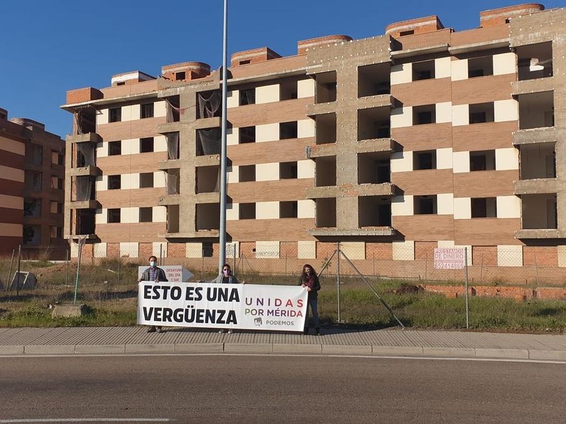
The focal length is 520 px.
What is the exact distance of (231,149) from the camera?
41110 millimetres

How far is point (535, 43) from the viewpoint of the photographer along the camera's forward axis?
32.2 metres

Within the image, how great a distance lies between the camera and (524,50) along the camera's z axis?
33370 millimetres

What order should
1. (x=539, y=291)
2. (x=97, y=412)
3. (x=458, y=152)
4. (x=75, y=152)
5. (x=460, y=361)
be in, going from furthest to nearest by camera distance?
(x=75, y=152) → (x=458, y=152) → (x=539, y=291) → (x=460, y=361) → (x=97, y=412)

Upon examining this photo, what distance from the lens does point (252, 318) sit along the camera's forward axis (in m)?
12.0

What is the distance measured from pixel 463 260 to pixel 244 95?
98.3 feet

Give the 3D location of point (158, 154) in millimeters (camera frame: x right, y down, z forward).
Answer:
(-10656, -4884, 44217)

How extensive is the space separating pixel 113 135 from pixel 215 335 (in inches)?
1509

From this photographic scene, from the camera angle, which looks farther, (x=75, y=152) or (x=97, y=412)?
(x=75, y=152)

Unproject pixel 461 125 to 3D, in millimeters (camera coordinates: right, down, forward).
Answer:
(11518, -5572, 34130)

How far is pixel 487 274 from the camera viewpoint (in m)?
32.4

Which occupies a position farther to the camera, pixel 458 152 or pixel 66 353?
pixel 458 152

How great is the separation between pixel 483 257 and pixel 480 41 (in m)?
13.9

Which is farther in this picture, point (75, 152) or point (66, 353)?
point (75, 152)

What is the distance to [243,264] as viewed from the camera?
3918 centimetres

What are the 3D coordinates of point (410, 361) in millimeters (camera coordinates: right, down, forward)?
(2336, 2736, 9617)

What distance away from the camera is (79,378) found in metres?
8.06

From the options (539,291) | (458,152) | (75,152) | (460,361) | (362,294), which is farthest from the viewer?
(75,152)

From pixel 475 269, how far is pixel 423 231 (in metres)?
3.98

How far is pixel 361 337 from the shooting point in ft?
38.3

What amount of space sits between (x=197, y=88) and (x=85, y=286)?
73.3 ft

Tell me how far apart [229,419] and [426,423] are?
220 centimetres

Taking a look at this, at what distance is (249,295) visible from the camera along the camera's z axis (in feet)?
39.7
